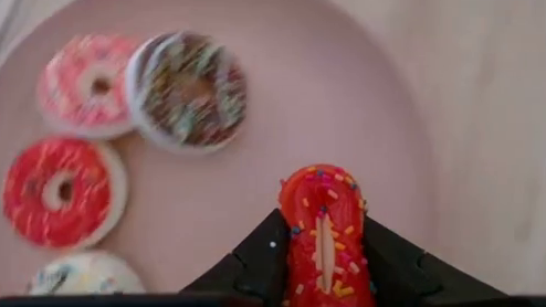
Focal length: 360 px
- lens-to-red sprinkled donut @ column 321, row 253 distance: 7.9cm
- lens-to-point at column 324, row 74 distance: 16.3cm
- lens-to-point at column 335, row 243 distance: 8.0cm
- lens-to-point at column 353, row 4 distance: 16.7cm
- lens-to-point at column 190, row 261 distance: 14.5cm
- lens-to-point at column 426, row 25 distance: 16.2cm
